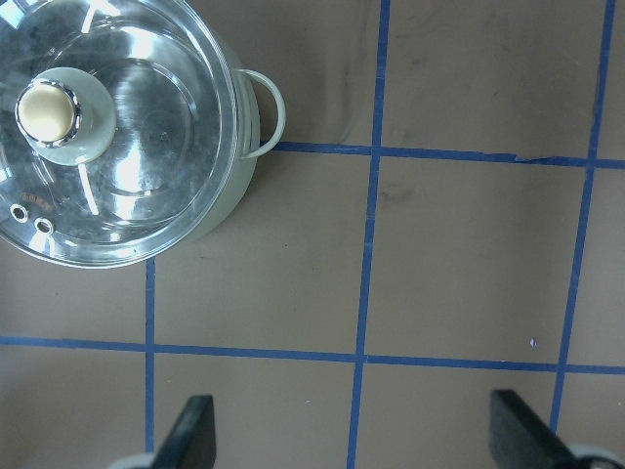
Input: need the TCP aimed at the lid seen at <74, 142>, camera frame up or down? Use a full sentence.
Output: Seen from the hand camera, aiming at the lid seen at <74, 142> calls for a shift up.
Input: Would the gripper have to move left or right to meet the lid seen at <74, 142>? Use a full sentence.
Output: Relative to my fingers, the lid seen at <74, 142> is on my left.
Input: the depth at the lid seen at <74, 142>? Roughly is fine. Use a full sentence.
Output: The estimated depth of the lid seen at <74, 142> from the camera is 31 cm.
